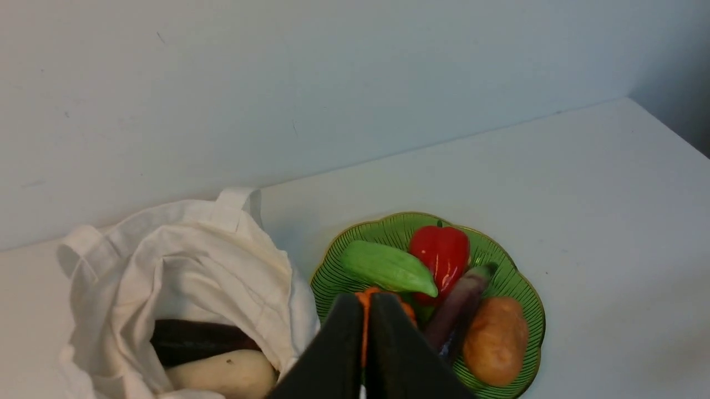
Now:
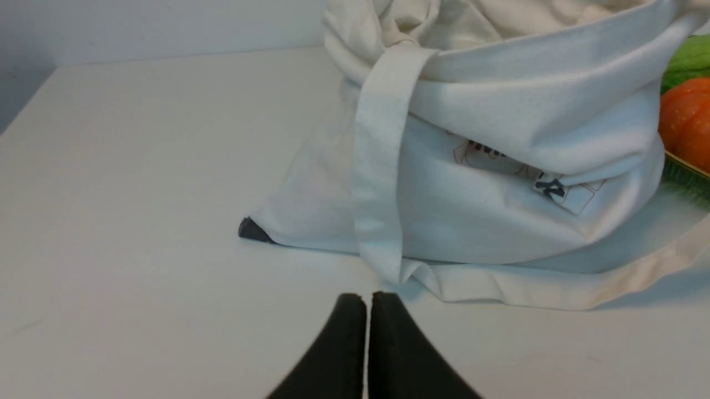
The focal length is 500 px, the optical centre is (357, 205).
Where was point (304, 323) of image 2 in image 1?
out of view
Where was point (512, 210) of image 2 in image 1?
out of view
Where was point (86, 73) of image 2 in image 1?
out of view
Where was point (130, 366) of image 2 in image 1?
out of view
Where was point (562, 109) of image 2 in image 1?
out of view
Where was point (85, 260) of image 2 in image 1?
out of view
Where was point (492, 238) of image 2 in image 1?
out of view
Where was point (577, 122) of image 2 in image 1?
out of view
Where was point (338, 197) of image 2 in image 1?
out of view
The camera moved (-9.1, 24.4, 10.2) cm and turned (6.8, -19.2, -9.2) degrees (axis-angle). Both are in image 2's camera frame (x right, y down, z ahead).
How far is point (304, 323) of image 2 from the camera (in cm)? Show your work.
Same point in image 1: out of view, so can't triangulate
Estimated depth ~ 28.1 cm
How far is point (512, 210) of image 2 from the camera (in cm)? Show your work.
Same point in image 1: out of view, so can't triangulate
Estimated depth ~ 25.5 cm
